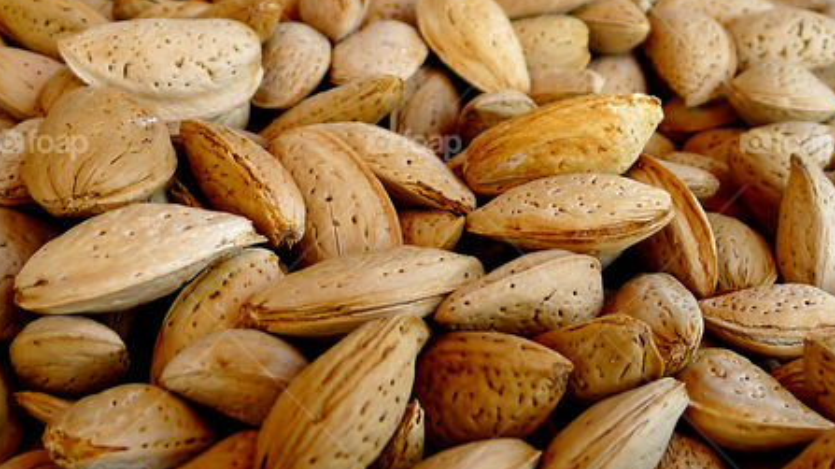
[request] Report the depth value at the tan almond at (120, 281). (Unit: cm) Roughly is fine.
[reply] 17 cm
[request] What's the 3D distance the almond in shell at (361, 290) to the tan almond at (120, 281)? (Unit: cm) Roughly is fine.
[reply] 3 cm
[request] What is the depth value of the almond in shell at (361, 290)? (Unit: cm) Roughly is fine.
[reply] 17 cm
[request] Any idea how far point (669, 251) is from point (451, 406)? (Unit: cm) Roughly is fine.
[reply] 5 cm
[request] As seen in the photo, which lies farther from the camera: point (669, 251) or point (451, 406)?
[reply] Point (669, 251)
